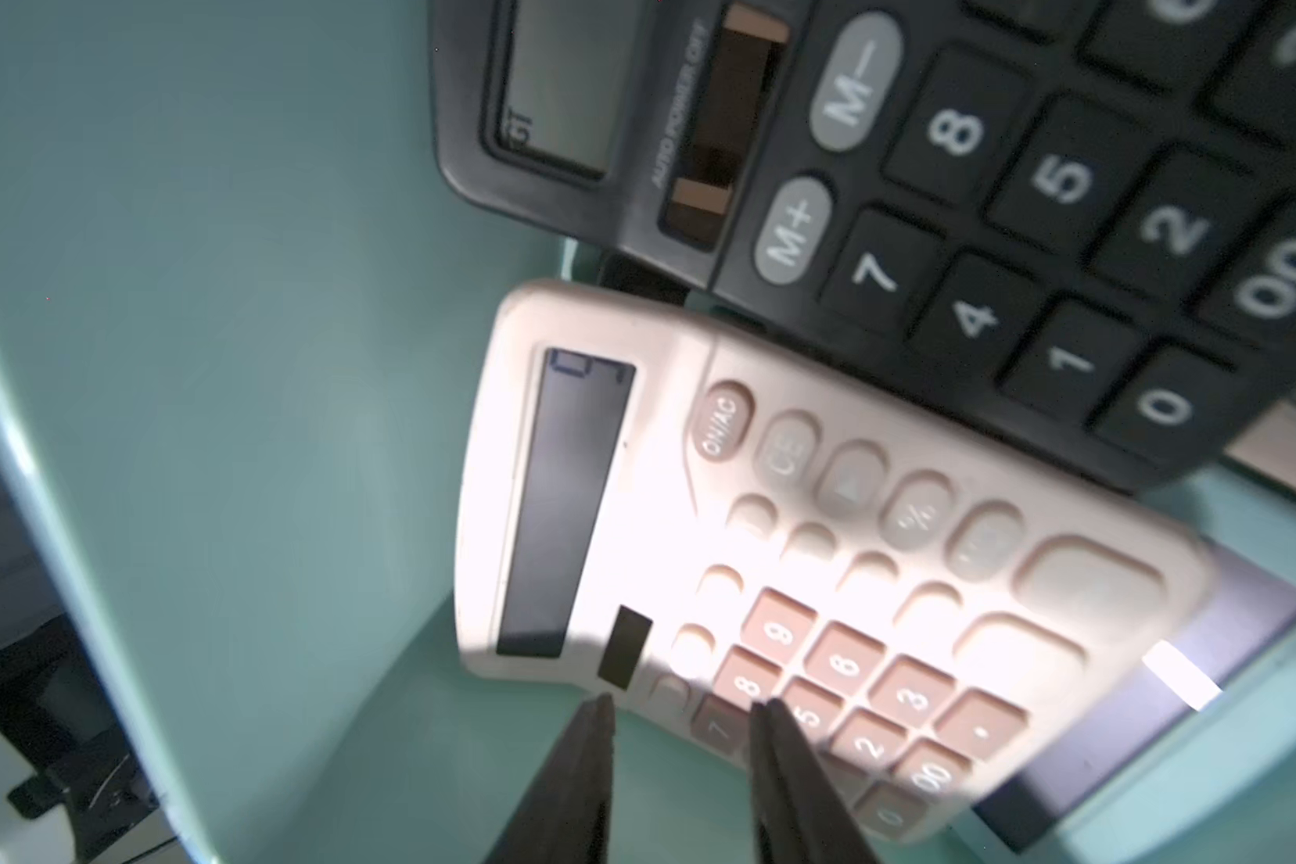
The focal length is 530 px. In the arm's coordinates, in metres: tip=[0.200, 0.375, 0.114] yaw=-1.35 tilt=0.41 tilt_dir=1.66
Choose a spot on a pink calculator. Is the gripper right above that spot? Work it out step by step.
Pink calculator: at (851, 576)
Going straight down, the gripper lands at: (747, 600)
Offset right in the picture ≈ 0.022 m
Offset up in the picture ≈ 0.011 m
Picture right, in the arm's axes = (cos(yaw), sin(yaw)) = (cos(-1.35), sin(-1.35)) = (0.219, -0.976)
Picture up, in the arm's axes = (-sin(yaw), cos(yaw)) = (0.976, 0.219)
Move = offset right * picture right + offset up * picture up = 0.022 * (0.219, -0.976) + 0.011 * (0.976, 0.219) = (0.016, -0.019) m
New position = tip + move = (0.200, 0.375) + (0.016, -0.019) = (0.216, 0.356) m
Distance to move = sqrt(0.016^2 + (-0.019)^2) = 0.025 m
Lined up (within 0.02 m)? 0.025 >= 0.02, so no
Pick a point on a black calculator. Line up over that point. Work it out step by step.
Black calculator: at (1096, 209)
Going straight down, the gripper lands at: (747, 600)
Offset right in the picture ≈ 0.048 m
Offset up in the picture ≈ 0.081 m
Picture right, in the arm's axes = (cos(yaw), sin(yaw)) = (cos(-1.35), sin(-1.35)) = (0.219, -0.976)
Picture up, in the arm's axes = (-sin(yaw), cos(yaw)) = (0.976, 0.219)
Move = offset right * picture right + offset up * picture up = 0.048 * (0.219, -0.976) + 0.081 * (0.976, 0.219) = (0.090, -0.029) m
New position = tip + move = (0.200, 0.375) + (0.090, -0.029) = (0.290, 0.346) m
Distance to move = sqrt(0.090^2 + (-0.029)^2) = 0.095 m
Lined up before the move (within 0.02 m)? 0.095 >= 0.02, so no
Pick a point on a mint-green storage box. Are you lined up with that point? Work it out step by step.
Mint-green storage box: at (202, 373)
Going straight down, the gripper lands at: (747, 600)
Offset right in the picture ≈ -0.069 m
Offset up in the picture ≈ 0.059 m
Picture right, in the arm's axes = (cos(yaw), sin(yaw)) = (cos(-1.35), sin(-1.35)) = (0.219, -0.976)
Picture up, in the arm's axes = (-sin(yaw), cos(yaw)) = (0.976, 0.219)
Move = offset right * picture right + offset up * picture up = -0.069 * (0.219, -0.976) + 0.059 * (0.976, 0.219) = (0.042, 0.080) m
New position = tip + move = (0.200, 0.375) + (0.042, 0.080) = (0.242, 0.455) m
Distance to move = sqrt(0.042^2 + 0.080^2) = 0.090 m
Lined up (within 0.02 m)? 0.090 >= 0.02, so no
